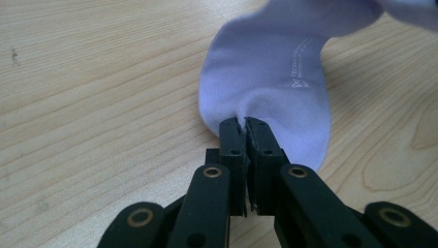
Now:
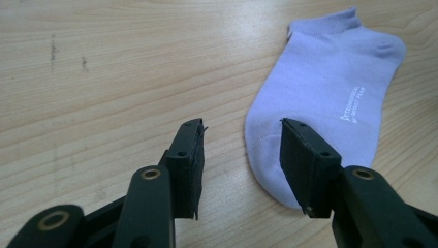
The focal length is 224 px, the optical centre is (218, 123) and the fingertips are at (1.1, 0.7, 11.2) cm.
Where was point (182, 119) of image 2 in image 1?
[133, 110]
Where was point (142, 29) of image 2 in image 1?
[82, 11]
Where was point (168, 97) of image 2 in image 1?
[117, 87]
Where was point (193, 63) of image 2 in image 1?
[144, 45]
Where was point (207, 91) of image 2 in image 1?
[160, 75]
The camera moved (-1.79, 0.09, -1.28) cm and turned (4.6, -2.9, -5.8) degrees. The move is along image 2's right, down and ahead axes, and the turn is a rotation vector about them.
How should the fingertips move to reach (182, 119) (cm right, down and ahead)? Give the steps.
Same point in image 1: (133, 110)
Lens distortion: small
With the camera's turn undone = (133, 110) rotated by (-4.6, 2.9, 5.8) degrees = (147, 120)
Shift in x = 147 − 182 = -35 px
Pixels from centre = 147 − 218 = -71 px
Depth = (focal length × move right − pixels from centre × move ahead) ÷ shift = (224 × (-1.79) − (-71) × (-1.28)) ÷ (-35) = (-400.96 − 90.88) ÷ (-35) = -491.84 ÷ (-35) = 14.1 cm
Right of the camera = (x − centre x) × depth ÷ focal length = (182 − 218) × 14.1 ÷ 224 = -2.3 cm
Down from the camera = (y − centre y) × depth ÷ focal length = (119 − 123) × 14.1 ÷ 224 = -0.3 cm
From the fingertips = (right, down, depth) − fingertips = (-2.3, -0.3, 14.1) − (1.1, 0.7, 11.2) = (-3.4, -1.0, 2.9) cm
Is that point where the fingertips would close? no
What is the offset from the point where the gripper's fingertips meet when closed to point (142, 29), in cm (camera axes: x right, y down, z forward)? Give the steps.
Same point in image 1: (82, 11)
Lens distortion: small
With the camera's turn undone = (82, 11) rotated by (-4.6, 2.9, 5.8) degrees = (112, 24)
Shift in x = 112 − 142 = -30 px
Pixels from centre = 112 − 218 = -106 px
Depth = (focal length × move right − pixels from centre × move ahead) ÷ shift = (224 × (-1.79) − (-106) × (-1.28)) ÷ (-30) = (-400.96 − 135.68) ÷ (-30) = -536.64 ÷ (-30) = 17.9 cm
Right of the camera = (x − centre x) × depth ÷ focal length = (142 − 218) × 17.9 ÷ 224 = -6.1 cm
Down from the camera = (y − centre y) × depth ÷ focal length = (29 − 123) × 17.9 ÷ 224 = -7.5 cm
From the fingertips = (right, down, depth) − fingertips = (-6.1, -7.5, 17.9) − (1.1, 0.7, 11.2) = (-7.2, -8.2, 6.7) cm
Is that point where the fingertips would close? no
